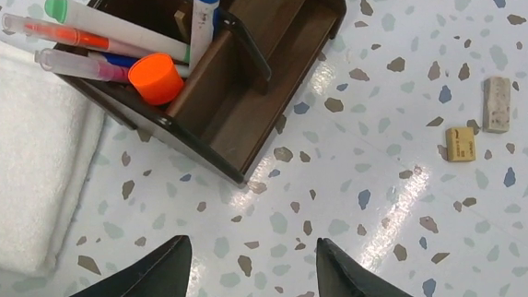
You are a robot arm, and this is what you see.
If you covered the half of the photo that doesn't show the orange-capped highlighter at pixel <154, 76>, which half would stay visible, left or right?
left

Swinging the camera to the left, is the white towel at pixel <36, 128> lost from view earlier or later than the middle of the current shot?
later

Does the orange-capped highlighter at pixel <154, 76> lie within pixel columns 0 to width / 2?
yes

